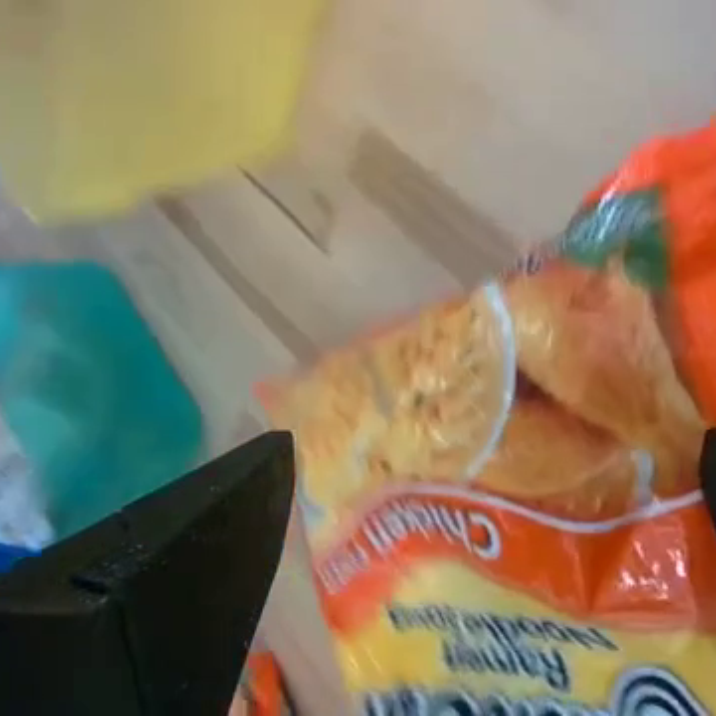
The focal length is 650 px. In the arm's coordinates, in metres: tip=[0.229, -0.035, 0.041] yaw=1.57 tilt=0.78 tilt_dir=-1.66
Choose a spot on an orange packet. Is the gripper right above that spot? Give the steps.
Orange packet: at (555, 478)
Spot straight below the gripper: (538, 453)
Gap right in the picture: about 0.003 m
Gap up in the picture: about -0.004 m
Picture right, in the arm's axes = (cos(yaw), sin(yaw)) = (cos(1.57), sin(1.57)) = (0.001, 1.000)
Picture up, in the arm's axes = (-sin(yaw), cos(yaw)) = (-1.000, 0.001)
Move = gap right * picture right + gap up * picture up = 0.003 * (0.001, 1.000) + (-0.004) * (-1.000, 0.001) = (0.004, 0.003) m
Target = tip + move = (0.229, -0.035) + (0.004, 0.003) = (0.233, -0.032) m
Distance to move = sqrt(0.004^2 + 0.003^2) = 0.005 m
Lined up (within 0.02 m)? 0.005 < 0.02, so yes
